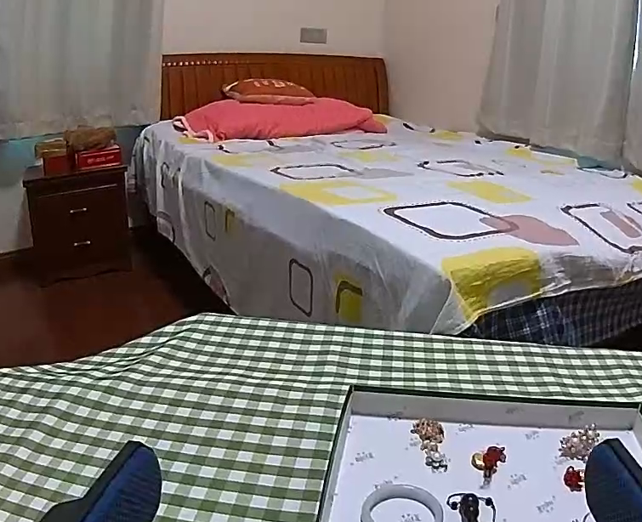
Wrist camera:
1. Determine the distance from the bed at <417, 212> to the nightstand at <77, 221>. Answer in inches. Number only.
64.5
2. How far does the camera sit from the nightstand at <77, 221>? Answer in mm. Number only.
2097
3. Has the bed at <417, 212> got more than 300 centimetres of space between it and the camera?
No
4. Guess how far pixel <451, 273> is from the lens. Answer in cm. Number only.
76.7
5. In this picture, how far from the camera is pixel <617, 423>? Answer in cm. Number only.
49.2
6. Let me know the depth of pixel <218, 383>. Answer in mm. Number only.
597
